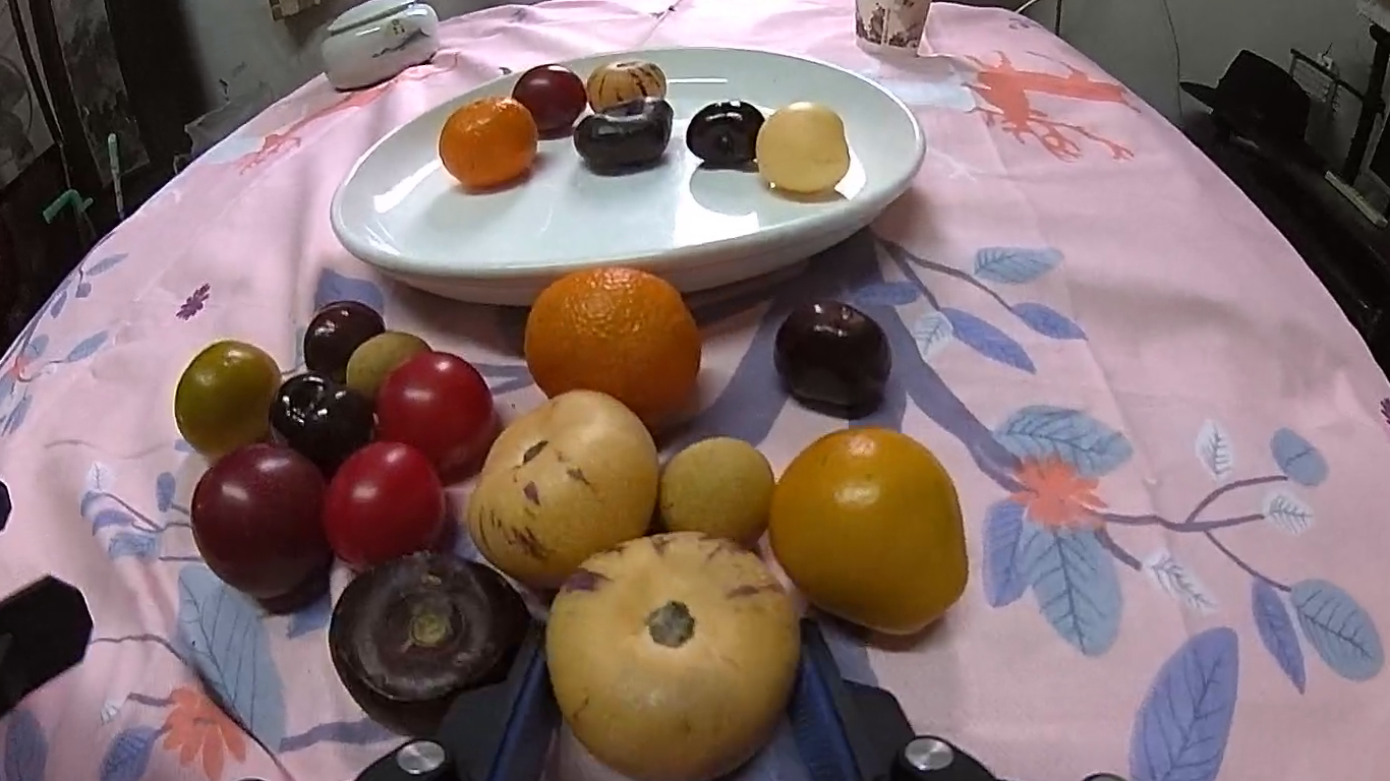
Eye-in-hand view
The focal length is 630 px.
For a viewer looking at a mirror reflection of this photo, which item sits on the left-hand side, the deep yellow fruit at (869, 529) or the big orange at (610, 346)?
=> the deep yellow fruit
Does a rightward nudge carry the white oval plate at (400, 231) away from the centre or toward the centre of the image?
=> toward the centre
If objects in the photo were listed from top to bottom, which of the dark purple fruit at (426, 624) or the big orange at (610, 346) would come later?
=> the dark purple fruit
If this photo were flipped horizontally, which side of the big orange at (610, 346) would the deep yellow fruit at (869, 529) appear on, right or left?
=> left
